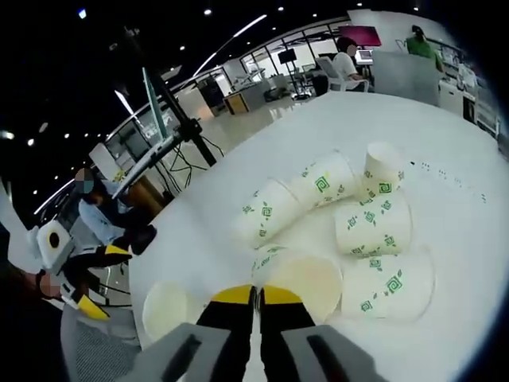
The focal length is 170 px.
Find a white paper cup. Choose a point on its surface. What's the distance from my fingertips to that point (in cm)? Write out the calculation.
Where the fingertips would meet: at (269, 271), depth ≈ 12.8 cm
White paper cup: at (328, 181), depth ≈ 18.2 cm
Ahead = object depth - fingertip depth = 18.2 - 12.8 = 5.4 cm
Right of the fingertips ≈ 7.4 cm
Down from the fingertips ≈ -8.2 cm
Distance = sqrt(ahead^2 + right^2 + down^2) = sqrt(5.4^2 + 7.4^2 + (-8.2)^2) = 12.3 cm
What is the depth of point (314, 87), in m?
2.801
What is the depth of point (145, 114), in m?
4.005
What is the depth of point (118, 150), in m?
3.925
